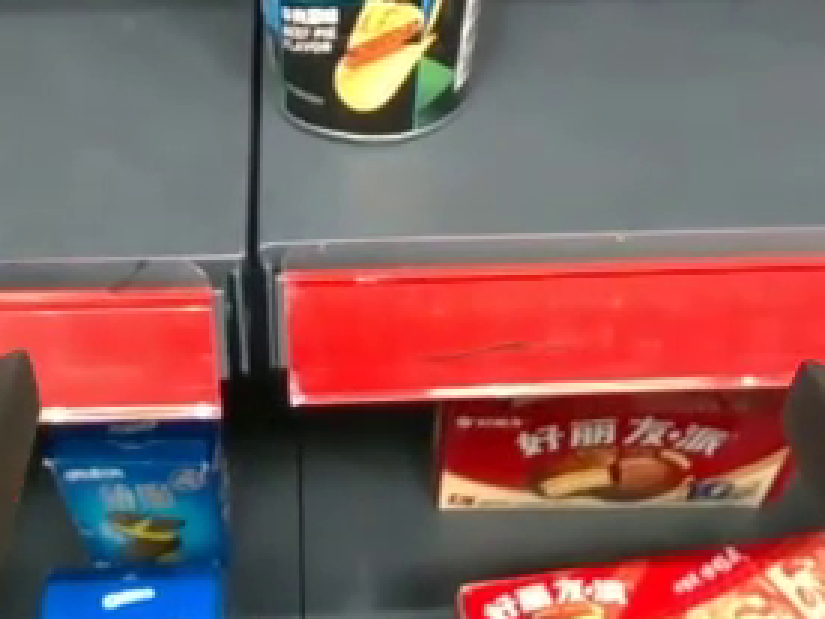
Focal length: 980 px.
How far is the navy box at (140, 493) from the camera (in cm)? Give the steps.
True size ≈ 10.1 cm
Endpoints: (61, 493), (222, 493)
Apparent size = 222 − 61 = 161 px
Depth = focal length × true size / apparent size = 980 × 10.1 / 161 = 61.5 cm
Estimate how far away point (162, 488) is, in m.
0.62
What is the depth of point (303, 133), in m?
0.33
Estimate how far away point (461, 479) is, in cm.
70.7
